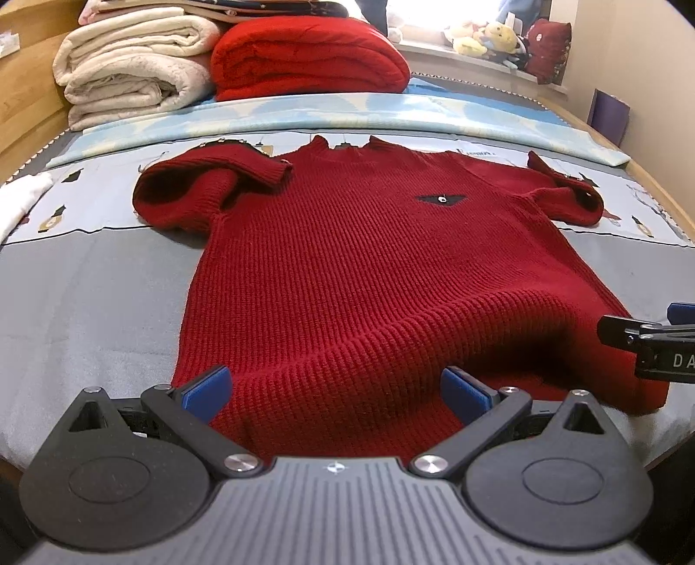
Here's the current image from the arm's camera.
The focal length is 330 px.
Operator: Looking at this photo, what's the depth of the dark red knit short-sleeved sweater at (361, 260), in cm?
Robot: 32.5
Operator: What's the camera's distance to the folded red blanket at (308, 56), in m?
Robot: 0.713
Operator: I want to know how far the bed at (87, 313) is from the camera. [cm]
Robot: 29.2
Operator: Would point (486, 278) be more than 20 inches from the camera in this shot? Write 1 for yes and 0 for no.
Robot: 0
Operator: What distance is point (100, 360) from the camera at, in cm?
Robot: 25.4
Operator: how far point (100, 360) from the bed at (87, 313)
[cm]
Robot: 7.9
